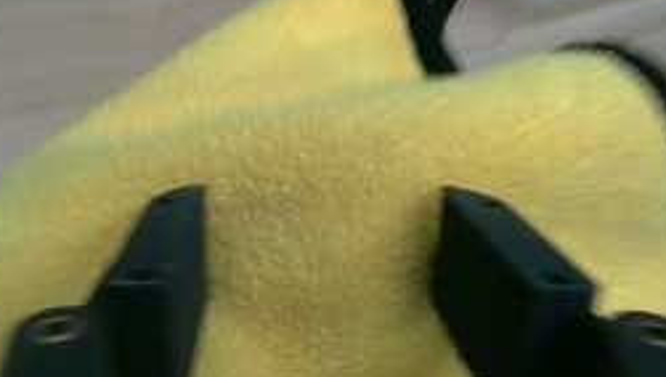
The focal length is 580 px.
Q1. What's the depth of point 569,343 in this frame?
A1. about 7.5 centimetres

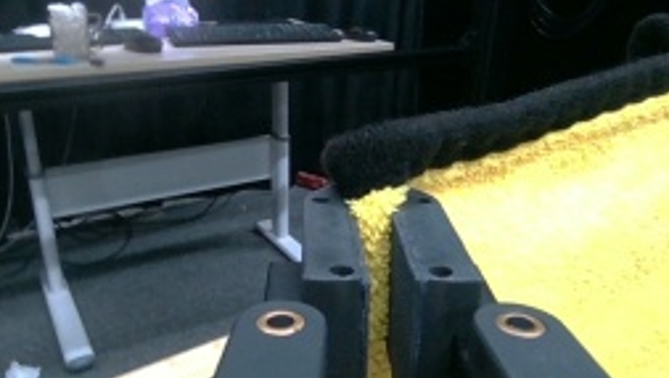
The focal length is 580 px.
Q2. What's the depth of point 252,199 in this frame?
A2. about 232.3 centimetres

